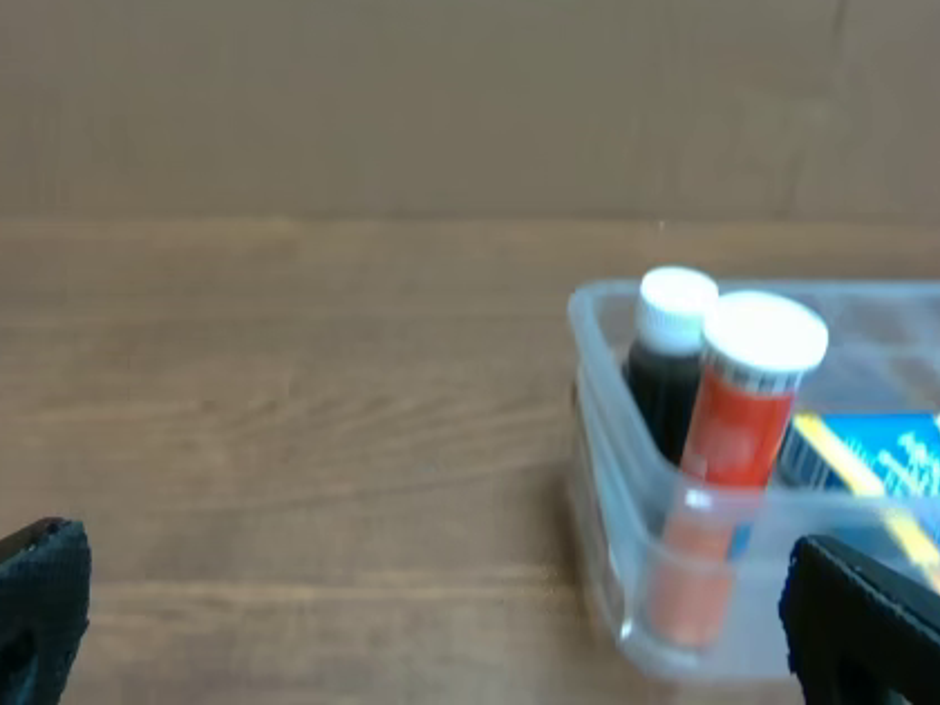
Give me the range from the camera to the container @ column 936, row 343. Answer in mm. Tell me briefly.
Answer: Around 337 mm.
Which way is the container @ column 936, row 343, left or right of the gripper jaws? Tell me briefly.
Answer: Right, I think.
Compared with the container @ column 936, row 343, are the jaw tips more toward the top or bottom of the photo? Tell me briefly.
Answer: The jaw tips are closer to the bottom edge than the container @ column 936, row 343.
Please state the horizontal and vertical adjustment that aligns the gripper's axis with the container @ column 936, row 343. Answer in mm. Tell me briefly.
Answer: Move 235 mm right and 93 mm down.
